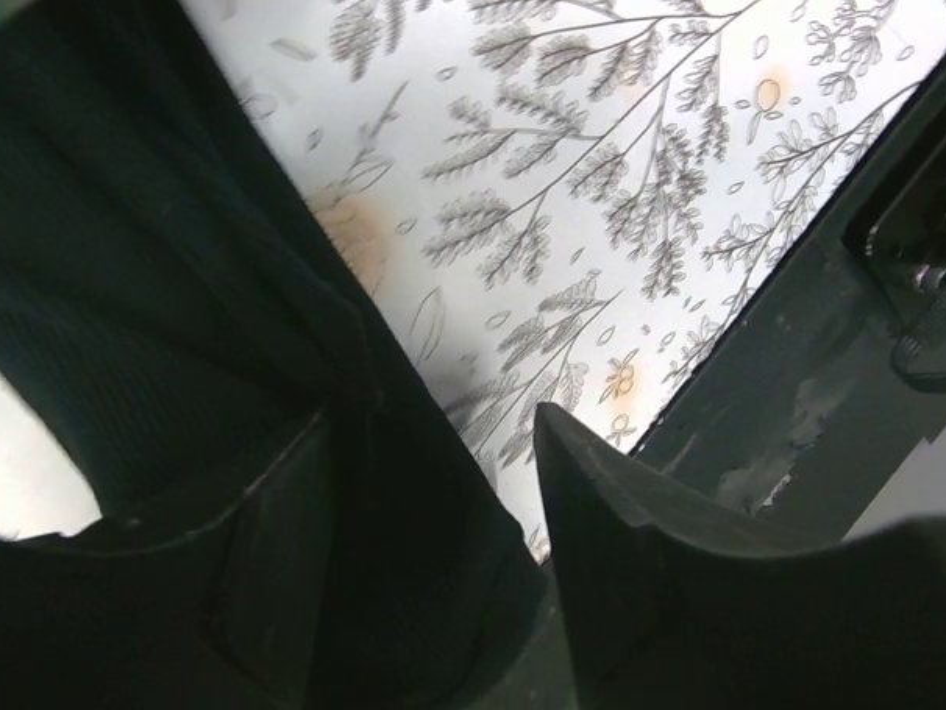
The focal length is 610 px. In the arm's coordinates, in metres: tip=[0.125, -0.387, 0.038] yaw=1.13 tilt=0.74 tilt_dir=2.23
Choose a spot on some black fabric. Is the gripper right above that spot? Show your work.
Black fabric: pixel (152, 284)
Going straight down, the gripper lands at: (418, 398)
Offset right in the image ~ -0.061 m
Offset up in the image ~ 0.033 m
Image right, in the arm's axes = (cos(yaw), sin(yaw)) = (cos(1.13), sin(1.13)) = (0.427, 0.904)
Image up, in the arm's axes = (-sin(yaw), cos(yaw)) = (-0.904, 0.427)
Move = offset right * image right + offset up * image up = -0.061 * (0.427, 0.904) + 0.033 * (-0.904, 0.427) = (-0.056, -0.041) m
Goal = tip + move = (0.125, -0.387) + (-0.056, -0.041) = (0.069, -0.428) m
Distance to move = sqrt((-0.056)**2 + (-0.041)**2) = 0.069 m
Lined up (within 0.02 m)? 0.069 >= 0.02, so no
